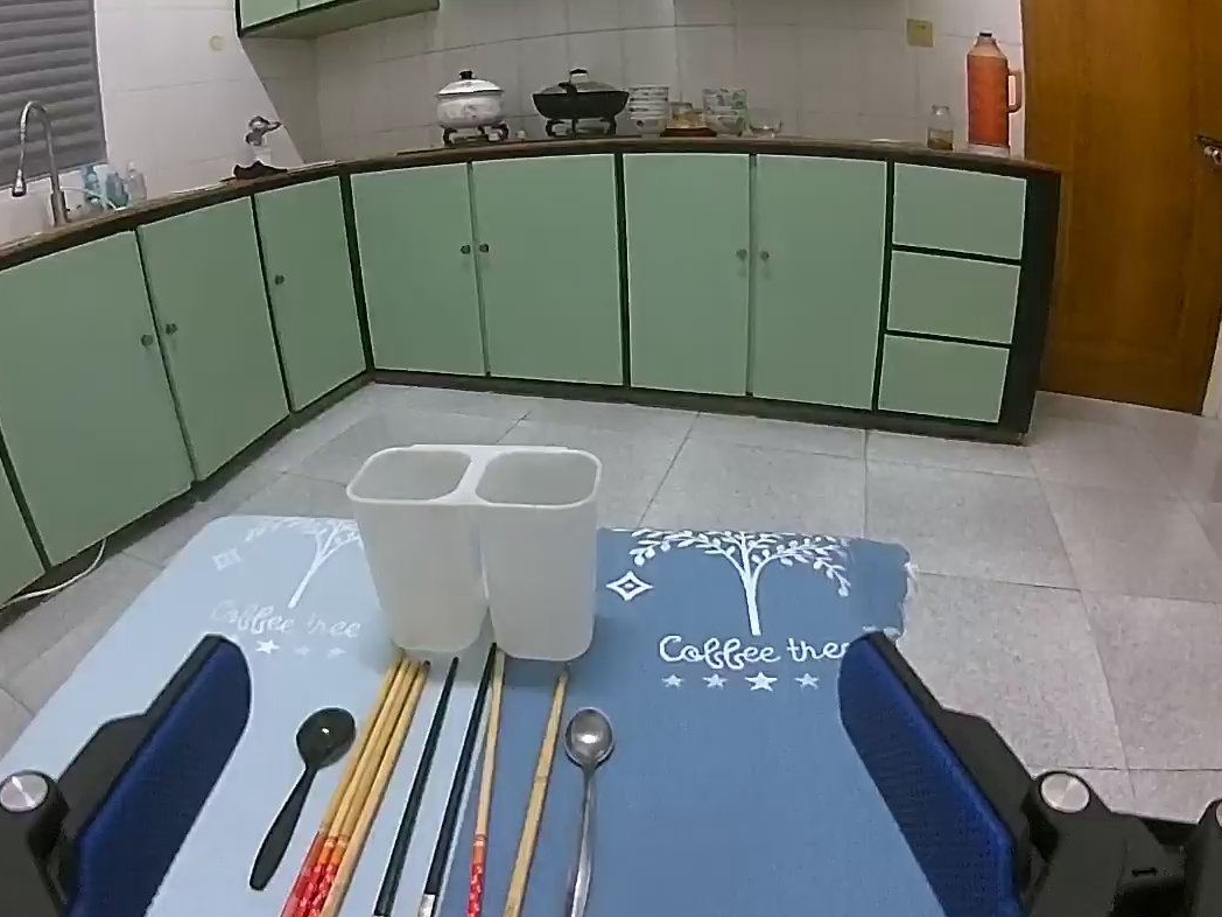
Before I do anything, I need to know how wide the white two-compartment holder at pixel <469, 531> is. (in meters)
My estimate is 0.142 meters.

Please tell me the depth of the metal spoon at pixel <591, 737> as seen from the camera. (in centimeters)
Around 38.3 centimeters.

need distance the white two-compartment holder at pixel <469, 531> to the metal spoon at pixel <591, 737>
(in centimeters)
Just about 14.0 centimeters.

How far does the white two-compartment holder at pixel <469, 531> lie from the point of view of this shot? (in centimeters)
Maybe 41.9 centimeters.

